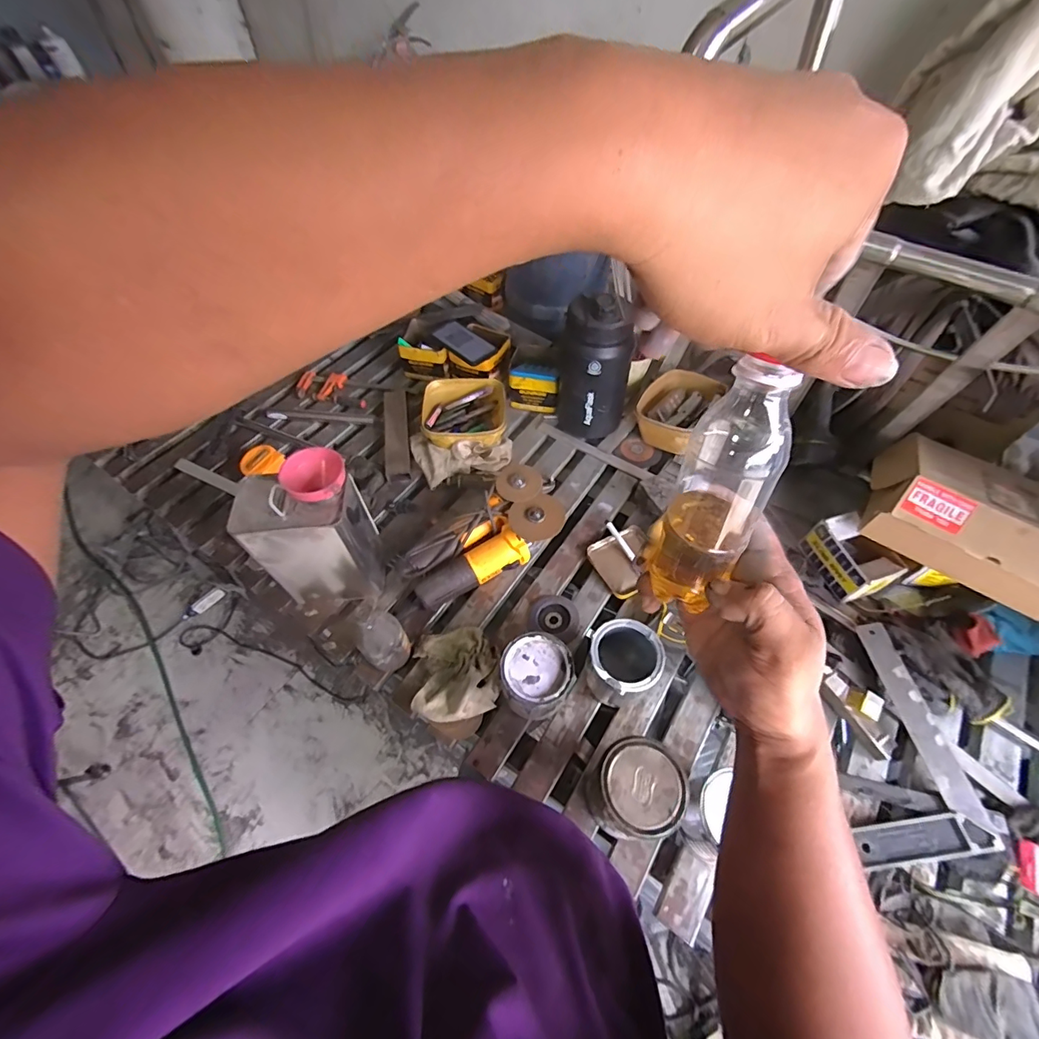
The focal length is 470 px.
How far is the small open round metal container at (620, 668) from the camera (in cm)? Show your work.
Edge pixels: (618, 618), (618, 707)
Actual size ≈ 13.4 cm
Size in the image = 707 - 618 = 89 px
Depth = focal length · actual size / size in the image = 470 · 13.4 / 89 = 70.8 cm
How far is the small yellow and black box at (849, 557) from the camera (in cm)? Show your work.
Edge pixels: (817, 524), (883, 589)
Actual size ≈ 16.2 cm
Size in the image = √((883 - 817)² + (589 - 524)²) = 93 px
Depth = focal length · actual size / size in the image = 470 · 16.2 / 93 = 81.9 cm
